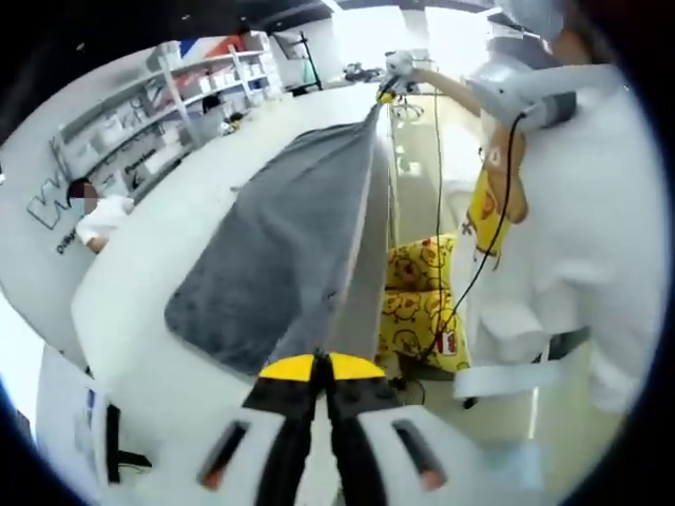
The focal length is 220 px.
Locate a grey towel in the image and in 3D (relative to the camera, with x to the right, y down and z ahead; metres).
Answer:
(274, 253), at (-0.077, -0.001, 0.287)

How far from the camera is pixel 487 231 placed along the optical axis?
0.31 m

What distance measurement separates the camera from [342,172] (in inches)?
15.63

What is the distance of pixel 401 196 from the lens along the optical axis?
1747 millimetres

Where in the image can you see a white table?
(136, 279)

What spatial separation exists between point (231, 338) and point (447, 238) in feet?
1.80

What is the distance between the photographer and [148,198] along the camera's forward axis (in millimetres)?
810

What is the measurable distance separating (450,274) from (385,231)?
26.8cm

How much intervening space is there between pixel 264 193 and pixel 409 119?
3.78 meters

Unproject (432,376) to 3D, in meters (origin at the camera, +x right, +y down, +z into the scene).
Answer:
(0.237, 0.291, 0.432)

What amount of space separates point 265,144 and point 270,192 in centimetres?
41.8

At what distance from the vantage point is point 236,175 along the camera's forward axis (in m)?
0.56

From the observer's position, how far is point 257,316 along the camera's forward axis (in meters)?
0.23

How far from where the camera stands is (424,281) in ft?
1.70

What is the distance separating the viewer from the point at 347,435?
2.05 inches

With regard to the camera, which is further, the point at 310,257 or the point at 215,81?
the point at 215,81

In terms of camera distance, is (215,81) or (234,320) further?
(215,81)

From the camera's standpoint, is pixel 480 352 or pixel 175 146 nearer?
pixel 480 352

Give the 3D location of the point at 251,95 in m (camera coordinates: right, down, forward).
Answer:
(-1.558, -3.031, 3.226)

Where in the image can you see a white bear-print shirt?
(570, 211)
